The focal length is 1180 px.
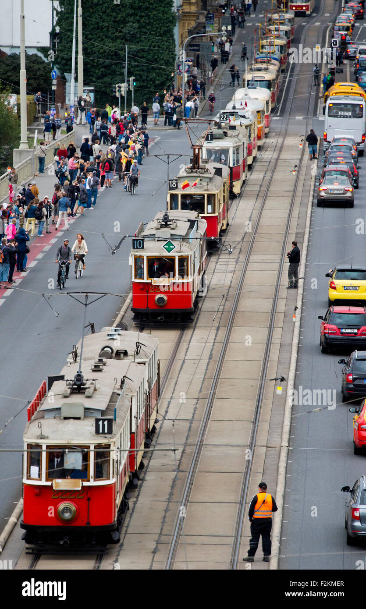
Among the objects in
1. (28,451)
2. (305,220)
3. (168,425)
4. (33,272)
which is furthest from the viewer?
(305,220)

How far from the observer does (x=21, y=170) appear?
5684cm

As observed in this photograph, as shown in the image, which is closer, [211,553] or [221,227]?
[211,553]

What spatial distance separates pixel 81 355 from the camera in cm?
2525

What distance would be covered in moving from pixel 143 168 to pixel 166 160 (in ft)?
4.63

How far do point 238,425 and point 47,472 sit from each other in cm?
881

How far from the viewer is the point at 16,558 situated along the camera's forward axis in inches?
894

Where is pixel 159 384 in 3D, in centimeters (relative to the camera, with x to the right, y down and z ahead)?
(-60, 203, 2977)

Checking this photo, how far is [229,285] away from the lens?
42.8 metres

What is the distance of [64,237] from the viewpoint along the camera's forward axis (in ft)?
157

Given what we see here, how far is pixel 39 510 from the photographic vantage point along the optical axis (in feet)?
73.1

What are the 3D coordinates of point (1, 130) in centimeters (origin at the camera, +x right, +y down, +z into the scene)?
(-1035, -991, 6706)

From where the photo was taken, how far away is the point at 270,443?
2877 cm

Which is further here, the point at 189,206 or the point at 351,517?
the point at 189,206

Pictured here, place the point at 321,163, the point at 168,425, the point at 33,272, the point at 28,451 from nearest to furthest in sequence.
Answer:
the point at 28,451
the point at 168,425
the point at 33,272
the point at 321,163

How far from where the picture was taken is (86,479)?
2216cm

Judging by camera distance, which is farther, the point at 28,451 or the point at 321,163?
the point at 321,163

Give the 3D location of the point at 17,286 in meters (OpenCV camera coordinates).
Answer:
(-5.82, -0.62, 41.28)

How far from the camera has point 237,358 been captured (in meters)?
35.1

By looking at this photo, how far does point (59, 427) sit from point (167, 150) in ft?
148

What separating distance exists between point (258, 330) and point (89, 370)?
13282 mm

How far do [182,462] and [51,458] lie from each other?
6110 millimetres

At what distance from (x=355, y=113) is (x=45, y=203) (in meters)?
25.2
